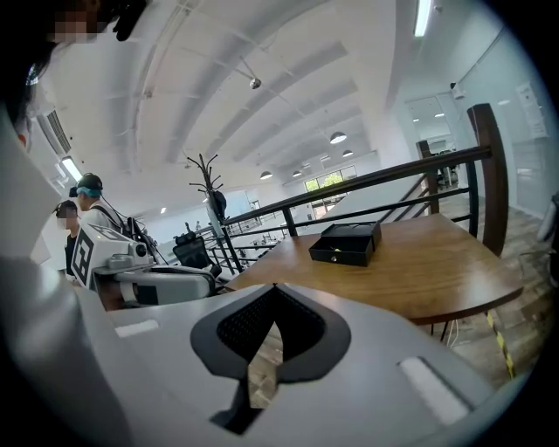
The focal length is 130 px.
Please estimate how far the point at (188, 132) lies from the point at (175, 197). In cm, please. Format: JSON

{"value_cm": 224}

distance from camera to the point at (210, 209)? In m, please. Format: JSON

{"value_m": 1.16}

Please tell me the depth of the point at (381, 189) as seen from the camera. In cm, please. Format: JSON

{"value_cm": 181}

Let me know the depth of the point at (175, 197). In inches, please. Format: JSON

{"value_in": 152}

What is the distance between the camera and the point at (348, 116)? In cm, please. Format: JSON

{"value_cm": 357}

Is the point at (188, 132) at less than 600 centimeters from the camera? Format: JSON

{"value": true}

